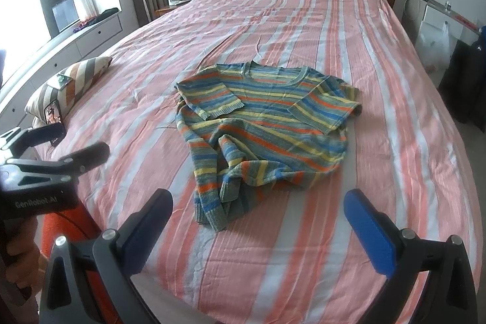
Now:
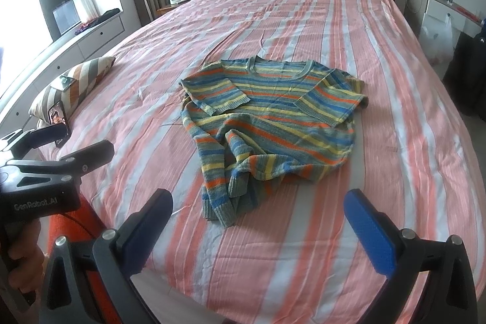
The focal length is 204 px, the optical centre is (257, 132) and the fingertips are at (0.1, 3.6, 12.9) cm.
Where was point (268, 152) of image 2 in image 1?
[260, 157]
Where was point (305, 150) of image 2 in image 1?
[297, 156]
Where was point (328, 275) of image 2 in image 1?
[318, 280]
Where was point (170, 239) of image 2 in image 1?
[163, 241]
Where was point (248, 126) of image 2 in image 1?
[241, 131]
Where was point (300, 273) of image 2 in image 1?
[290, 278]
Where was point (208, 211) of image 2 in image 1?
[200, 214]
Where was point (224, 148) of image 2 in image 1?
[216, 153]
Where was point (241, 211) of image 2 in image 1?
[233, 216]
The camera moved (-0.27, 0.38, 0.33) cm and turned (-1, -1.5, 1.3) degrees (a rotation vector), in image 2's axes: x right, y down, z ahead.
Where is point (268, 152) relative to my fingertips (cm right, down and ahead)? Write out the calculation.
In image 1: (260, 157)
Lens distortion: small
With the camera's turn undone = (260, 157) rotated by (1, 1.5, -1.3) degrees = (266, 153)
Parallax in x = 266 − 268 = -2 px, too small to triangulate
Depth ≈ 33.3 cm
Right of the camera = (x − centre x) × depth ÷ focal length = (268 − 257) × 33.3 ÷ 204 = 1.8 cm
Down from the camera = (y − centre y) × depth ÷ focal length = (152 − 132) × 33.3 ÷ 204 = 3.3 cm
Offset = (right, down, depth) − fingertips = (1.8, 3.3, 33.3) − (0.1, 3.6, 12.9) = (1.7, -0.3, 20.4) cm
Between the fingers? no
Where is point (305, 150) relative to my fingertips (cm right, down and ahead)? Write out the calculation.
In image 1: (297, 156)
Lens distortion: small
With the camera's turn undone = (297, 156) rotated by (1, 1.5, -1.3) degrees = (303, 152)
Parallax in x = 303 − 305 = -2 px, too small to triangulate
Depth ≈ 33.6 cm
Right of the camera ≈ 8.1 cm
Down from the camera ≈ 3.0 cm
Offset = (right, down, depth) − fingertips = (8.1, 3.0, 33.6) − (0.1, 3.6, 12.9) = (8.0, -0.6, 20.7) cm
Between the fingers? no
